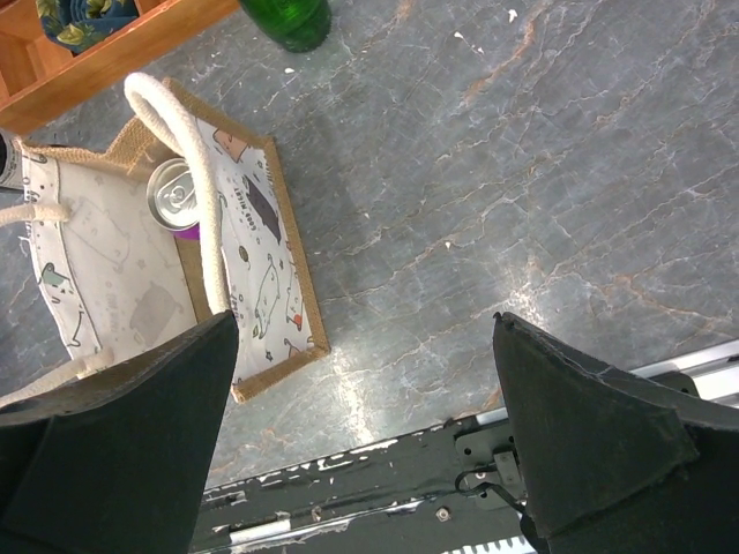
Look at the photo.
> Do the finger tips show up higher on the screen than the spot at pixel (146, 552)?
Yes.
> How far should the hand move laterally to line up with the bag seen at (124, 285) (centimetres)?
My estimate is 21.0 cm left.
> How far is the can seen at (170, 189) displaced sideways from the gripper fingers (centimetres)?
14.7 cm left.
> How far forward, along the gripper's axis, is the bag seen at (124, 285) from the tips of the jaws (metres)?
Close to 0.160 m.
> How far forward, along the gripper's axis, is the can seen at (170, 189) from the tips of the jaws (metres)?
That'd be 0.184 m.
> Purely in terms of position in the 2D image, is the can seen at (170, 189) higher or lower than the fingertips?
In the 2D image, the can seen at (170, 189) appears higher than the fingertips.
